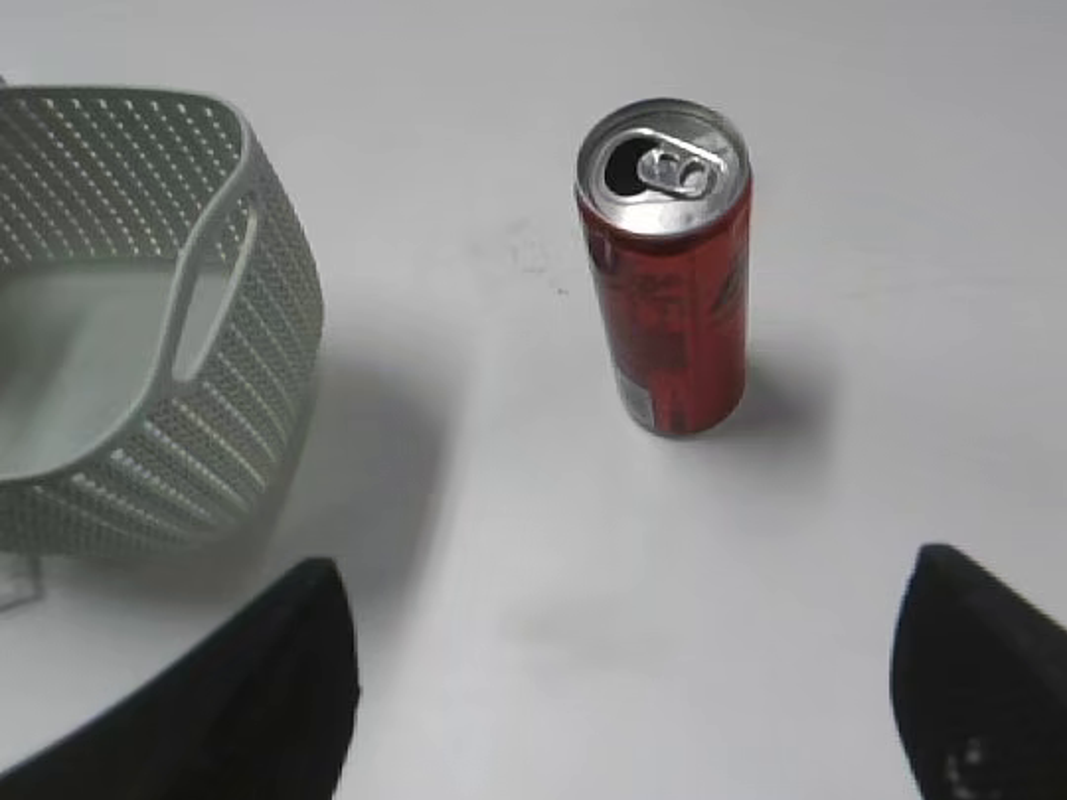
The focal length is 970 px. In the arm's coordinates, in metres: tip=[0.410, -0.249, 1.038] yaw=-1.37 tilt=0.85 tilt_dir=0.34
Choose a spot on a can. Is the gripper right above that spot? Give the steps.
Can: at (664, 164)
Where the gripper would land: (724, 773)
Error right in the picture ≈ -0.002 m
Error up in the picture ≈ 0.160 m
Picture right, in the arm's axes = (cos(yaw), sin(yaw)) = (cos(-1.37), sin(-1.37)) = (0.199, -0.980)
Picture up, in the arm's axes = (-sin(yaw), cos(yaw)) = (0.980, 0.199)
Move = error right × picture right + error up × picture up = -0.002 × (0.199, -0.980) + 0.160 × (0.980, 0.199) = (0.156, 0.034) m
Target = tip + move = (0.410, -0.249) + (0.156, 0.034) = (0.566, -0.215) m
Length of the move = √(0.156² + 0.034²) = 0.160 m
Lined up (within 0.02 m)? 0.160 ≥ 0.02, so no
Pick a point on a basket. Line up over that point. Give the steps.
Basket: at (125, 255)
Where the gripper would land: (724, 773)
Error right in the picture ≈ -0.229 m
Error up in the picture ≈ 0.202 m
Picture right, in the arm's axes = (cos(yaw), sin(yaw)) = (cos(-1.37), sin(-1.37)) = (0.199, -0.980)
Picture up, in the arm's axes = (-sin(yaw), cos(yaw)) = (0.980, 0.199)
Move = error right × picture right + error up × picture up = -0.229 × (0.199, -0.980) + 0.202 × (0.980, 0.199) = (0.152, 0.265) m
Target = tip + move = (0.410, -0.249) + (0.152, 0.265) = (0.562, 0.016) m
Length of the move = √(0.152² + 0.265²) = 0.305 m
Lined up already (within 0.02 m)? 0.305 ≥ 0.02, so no
